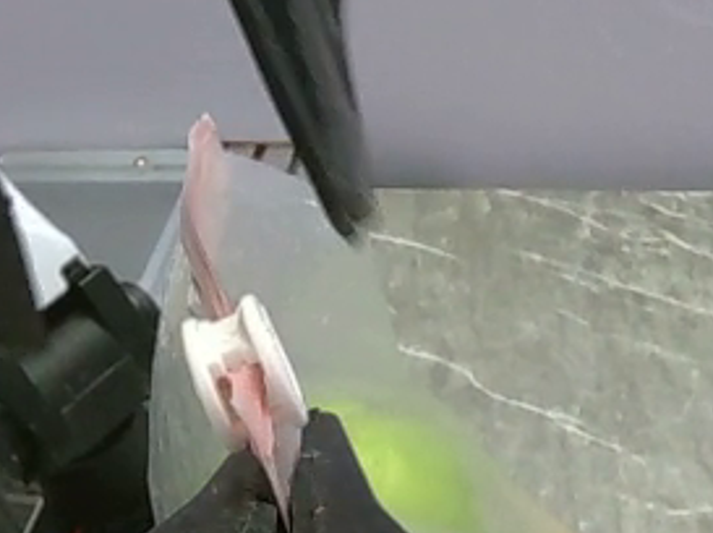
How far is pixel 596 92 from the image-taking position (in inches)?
25.40

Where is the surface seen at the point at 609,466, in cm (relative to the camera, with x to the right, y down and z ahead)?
(12.5, 9.9, 50.7)

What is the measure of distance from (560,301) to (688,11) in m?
0.182

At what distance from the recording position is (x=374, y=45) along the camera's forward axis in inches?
25.76

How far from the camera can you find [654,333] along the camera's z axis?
0.565m

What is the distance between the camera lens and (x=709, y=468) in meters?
0.497

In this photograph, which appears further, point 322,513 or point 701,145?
point 701,145

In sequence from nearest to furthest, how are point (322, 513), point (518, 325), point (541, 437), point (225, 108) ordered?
point (322, 513)
point (541, 437)
point (518, 325)
point (225, 108)

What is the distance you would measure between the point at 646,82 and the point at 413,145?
0.512 feet

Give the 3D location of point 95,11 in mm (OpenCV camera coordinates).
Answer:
(-174, -169, 685)

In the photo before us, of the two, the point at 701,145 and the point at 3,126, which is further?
the point at 3,126

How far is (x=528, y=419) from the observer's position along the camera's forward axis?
535 mm

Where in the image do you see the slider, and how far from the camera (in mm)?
(238,364), 123 mm

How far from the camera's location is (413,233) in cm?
65.4

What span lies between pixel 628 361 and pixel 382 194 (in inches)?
8.25

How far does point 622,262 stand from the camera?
0.607m

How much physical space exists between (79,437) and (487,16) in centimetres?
35.5

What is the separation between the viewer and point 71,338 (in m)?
0.427
